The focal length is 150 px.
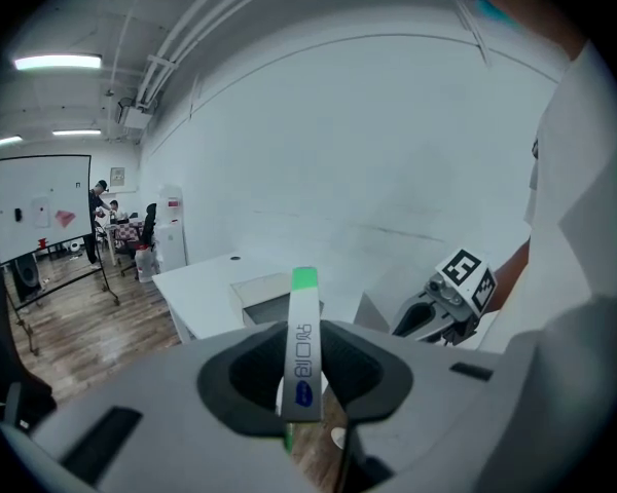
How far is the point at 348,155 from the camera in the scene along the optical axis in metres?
0.631

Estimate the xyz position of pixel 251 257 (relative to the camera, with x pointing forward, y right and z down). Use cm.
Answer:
(98.5, -37.8, 7.2)

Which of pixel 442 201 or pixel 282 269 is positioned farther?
pixel 282 269

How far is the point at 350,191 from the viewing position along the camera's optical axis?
0.662m

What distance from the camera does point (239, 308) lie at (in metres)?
0.430

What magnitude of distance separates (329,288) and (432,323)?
0.554 meters

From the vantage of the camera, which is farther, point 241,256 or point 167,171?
point 167,171

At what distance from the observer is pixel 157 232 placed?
128.1 cm

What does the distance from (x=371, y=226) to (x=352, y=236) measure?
99 mm

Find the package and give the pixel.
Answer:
(302, 340)

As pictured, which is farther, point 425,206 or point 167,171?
point 167,171

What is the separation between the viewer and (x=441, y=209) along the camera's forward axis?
509 mm

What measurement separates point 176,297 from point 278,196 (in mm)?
694

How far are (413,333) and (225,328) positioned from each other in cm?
47.6

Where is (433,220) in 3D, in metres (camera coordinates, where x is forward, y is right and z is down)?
(0.532, 0.506, -0.107)

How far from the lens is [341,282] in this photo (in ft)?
2.496

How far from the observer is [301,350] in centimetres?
8.8

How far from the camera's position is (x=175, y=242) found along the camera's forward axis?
4.658 ft
